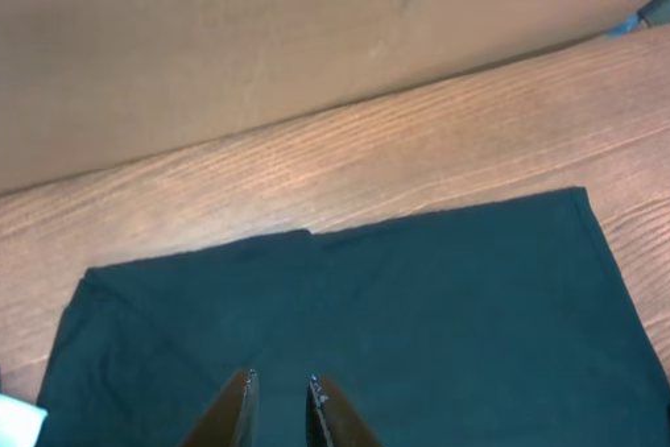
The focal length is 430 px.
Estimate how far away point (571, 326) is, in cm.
47.3
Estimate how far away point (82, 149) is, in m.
0.392
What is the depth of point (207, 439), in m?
0.062
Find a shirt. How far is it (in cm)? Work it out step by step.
Location: (389, 330)
Endpoints: (58, 330), (644, 330)
Size in the image = 644 − 58 = 586 px
Actual size ≈ 62.3 cm
Distance = focal length × actual size / size in the image = 430 × 62.3 / 586 = 45.7 cm
